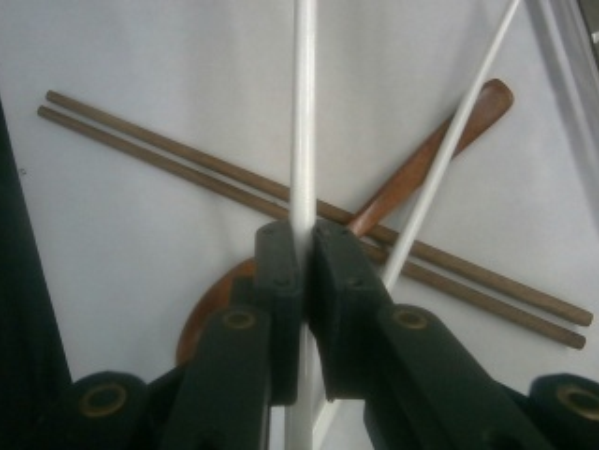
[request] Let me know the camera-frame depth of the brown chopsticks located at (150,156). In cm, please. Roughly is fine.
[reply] Around 16 centimeters
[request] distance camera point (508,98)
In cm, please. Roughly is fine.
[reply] Around 19 centimeters
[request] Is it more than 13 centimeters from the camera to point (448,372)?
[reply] No
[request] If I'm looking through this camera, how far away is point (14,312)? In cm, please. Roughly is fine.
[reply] Around 18 centimeters
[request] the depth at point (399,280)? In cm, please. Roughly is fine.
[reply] Around 18 centimeters
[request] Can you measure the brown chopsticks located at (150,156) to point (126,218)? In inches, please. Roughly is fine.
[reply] Around 1 inch
